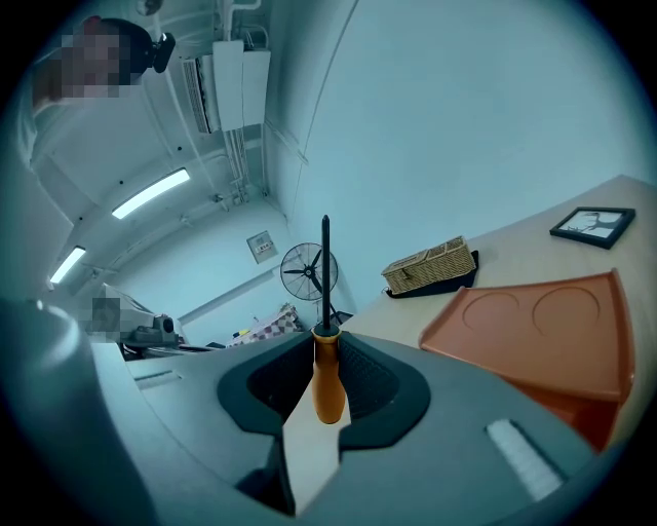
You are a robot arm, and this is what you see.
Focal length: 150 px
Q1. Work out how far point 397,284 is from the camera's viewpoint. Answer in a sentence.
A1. Relative to the camera, point 397,284 sits at a depth of 54 centimetres.

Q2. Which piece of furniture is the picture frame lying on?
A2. Table

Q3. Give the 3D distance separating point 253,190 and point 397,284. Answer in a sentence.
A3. Point 253,190 and point 397,284 sit about 326 centimetres from each other.

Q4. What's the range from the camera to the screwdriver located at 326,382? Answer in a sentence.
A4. Looking through the camera, the screwdriver located at 326,382 is about 10 centimetres away.

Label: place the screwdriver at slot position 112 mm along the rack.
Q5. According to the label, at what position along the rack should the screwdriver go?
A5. It should go at 112 mm along the rack.

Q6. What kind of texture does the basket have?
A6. Woven

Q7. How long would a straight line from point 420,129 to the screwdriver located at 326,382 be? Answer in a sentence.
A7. The estimated distance from the screwdriver located at 326,382 to point 420,129 is 93 centimetres.

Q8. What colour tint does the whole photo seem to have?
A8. A blue-green tint

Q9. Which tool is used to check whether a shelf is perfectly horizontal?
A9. A spirit level

